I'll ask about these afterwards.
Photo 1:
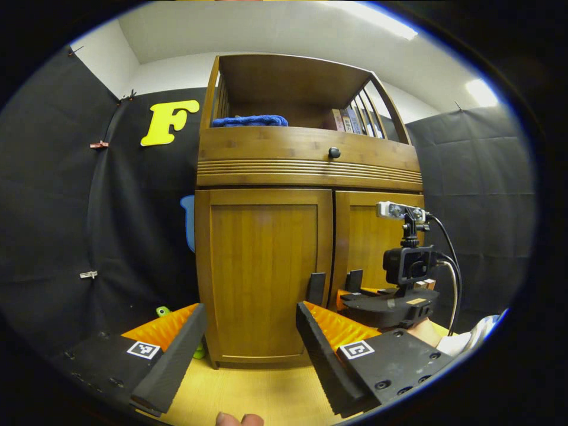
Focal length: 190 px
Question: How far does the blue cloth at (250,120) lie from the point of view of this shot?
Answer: 0.425 m

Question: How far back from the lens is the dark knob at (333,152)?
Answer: 0.374 m

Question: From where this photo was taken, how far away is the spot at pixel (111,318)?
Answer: 0.508 m

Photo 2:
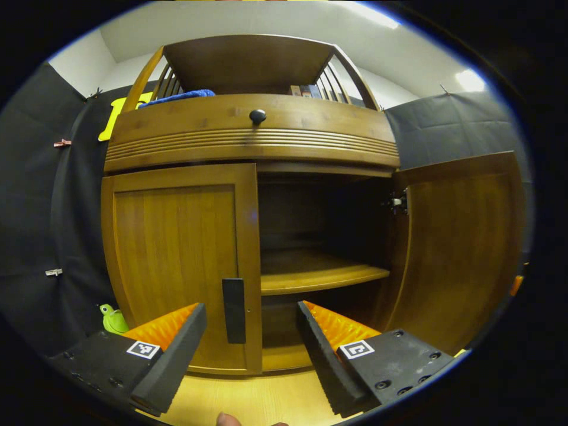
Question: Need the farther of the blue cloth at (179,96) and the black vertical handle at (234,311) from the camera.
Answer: the blue cloth

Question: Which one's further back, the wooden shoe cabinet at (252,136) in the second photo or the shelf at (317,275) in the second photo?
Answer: the shelf

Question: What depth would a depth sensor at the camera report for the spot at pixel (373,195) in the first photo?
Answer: 0.404 m

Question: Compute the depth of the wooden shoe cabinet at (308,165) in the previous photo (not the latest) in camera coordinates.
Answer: 0.384 m

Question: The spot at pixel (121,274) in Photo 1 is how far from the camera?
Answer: 0.620 m

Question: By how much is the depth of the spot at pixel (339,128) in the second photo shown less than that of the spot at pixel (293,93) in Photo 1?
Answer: 0.388 m

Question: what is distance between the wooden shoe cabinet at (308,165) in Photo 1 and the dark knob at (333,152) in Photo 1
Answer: 0.065 m

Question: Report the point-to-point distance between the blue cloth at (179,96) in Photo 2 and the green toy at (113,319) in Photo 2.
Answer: 0.697 m

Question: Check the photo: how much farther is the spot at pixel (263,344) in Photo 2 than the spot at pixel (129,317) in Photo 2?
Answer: 0.202 m

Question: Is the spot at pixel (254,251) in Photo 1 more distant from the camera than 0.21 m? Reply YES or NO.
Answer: YES

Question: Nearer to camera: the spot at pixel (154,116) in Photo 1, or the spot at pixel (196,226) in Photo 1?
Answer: the spot at pixel (196,226) in Photo 1

